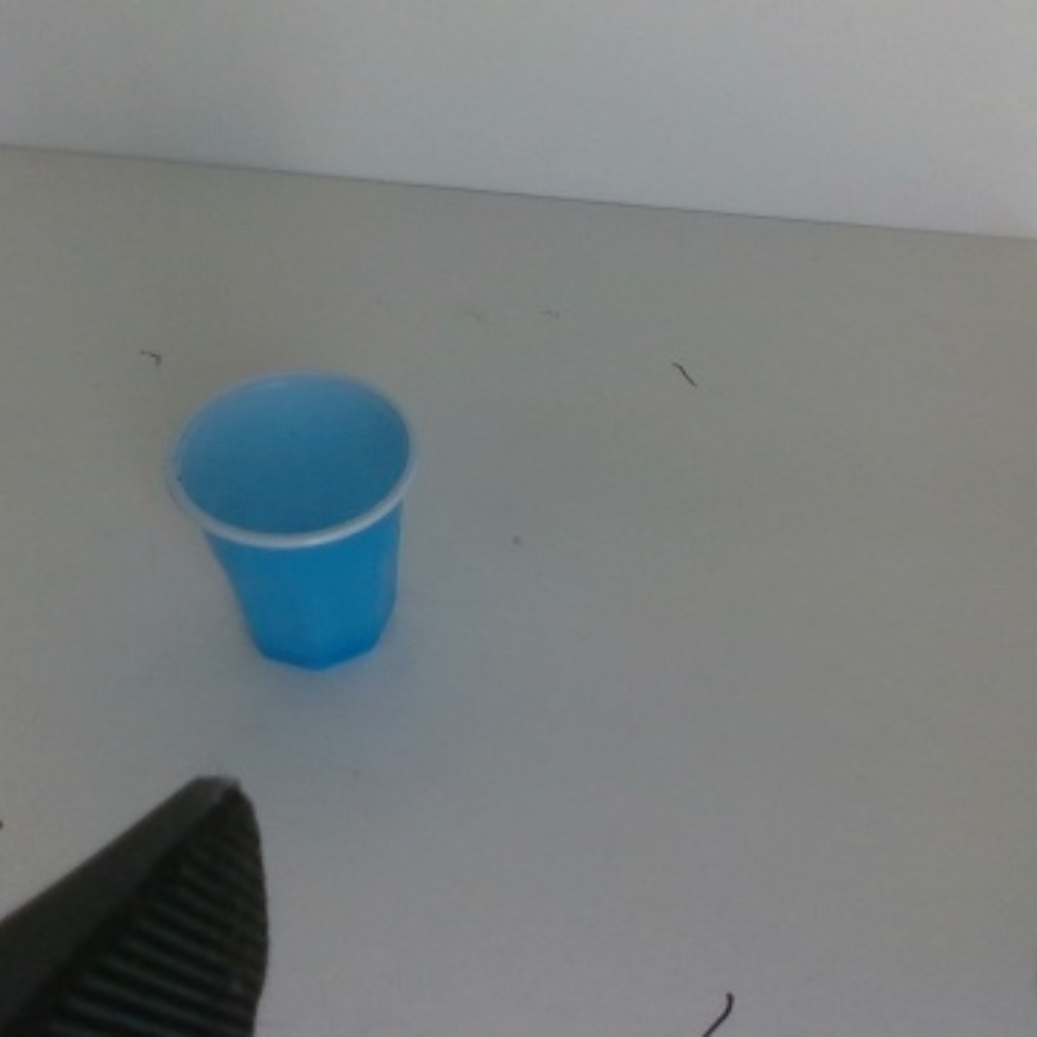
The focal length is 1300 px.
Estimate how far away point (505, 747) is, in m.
0.417
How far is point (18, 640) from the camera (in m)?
0.431
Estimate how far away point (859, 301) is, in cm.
58.7
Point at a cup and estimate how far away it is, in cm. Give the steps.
Position in the image: (292, 450)
Endpoints: (247, 381), (382, 625)
Span in pixels = √((382 - 247)² + (625 - 381)²) = 279 px
Physical span ≈ 8.9 cm
Depth = focal length · physical span / span in pixels = 1300 · 8.9 / 279 = 41.5 cm
